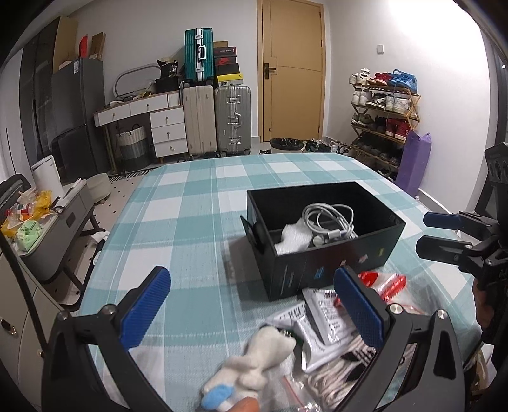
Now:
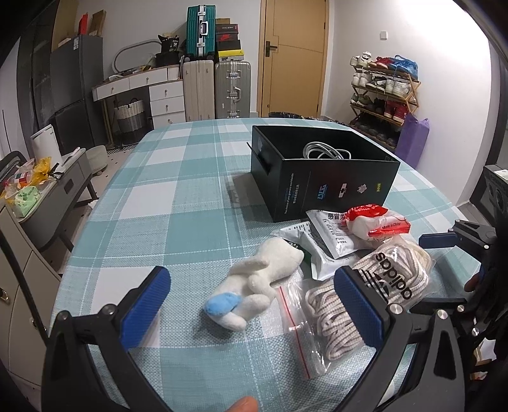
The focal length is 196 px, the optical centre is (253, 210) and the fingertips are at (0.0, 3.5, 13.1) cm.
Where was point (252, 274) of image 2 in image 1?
[243, 371]
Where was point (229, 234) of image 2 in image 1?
[224, 316]
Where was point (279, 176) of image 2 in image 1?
[273, 266]
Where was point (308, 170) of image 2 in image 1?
[304, 259]
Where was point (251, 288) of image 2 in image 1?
[242, 384]
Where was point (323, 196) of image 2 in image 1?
[320, 276]
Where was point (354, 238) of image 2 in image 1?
[348, 319]
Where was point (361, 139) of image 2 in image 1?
[364, 192]
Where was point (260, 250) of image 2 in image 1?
[252, 343]
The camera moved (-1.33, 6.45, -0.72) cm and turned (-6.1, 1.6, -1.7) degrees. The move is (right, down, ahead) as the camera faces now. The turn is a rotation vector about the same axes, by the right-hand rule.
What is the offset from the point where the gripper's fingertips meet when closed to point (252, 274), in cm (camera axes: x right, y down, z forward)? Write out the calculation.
Match in image 1: (243, 371)
Lens distortion: too large to triangulate
Depth ≈ 12.9 cm
Right of the camera ≈ -0.1 cm
Down from the camera ≈ 4.4 cm
Offset = (right, down, depth) - fingertips = (-0.1, 4.4, 12.9) - (0.0, 3.5, 13.1) = (-0.1, 0.9, -0.2) cm
Would closing now pinch that exact spot? yes
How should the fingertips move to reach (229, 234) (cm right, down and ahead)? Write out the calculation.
Match in image 1: (224, 316)
Lens distortion: too large to triangulate
Depth ≈ 19.4 cm
Right of the camera = (x - centre x) × depth / focal length = (229 - 253) × 19.4 / 196 = -2.4 cm
Down from the camera = (y - centre y) × depth / focal length = (234 - 210) × 19.4 / 196 = 2.4 cm
Offset = (right, down, depth) - fingertips = (-2.4, 2.4, 19.4) - (0.0, 3.5, 13.1) = (-2.4, -1.1, 6.3) cm
Would closing now pinch that exact spot? no
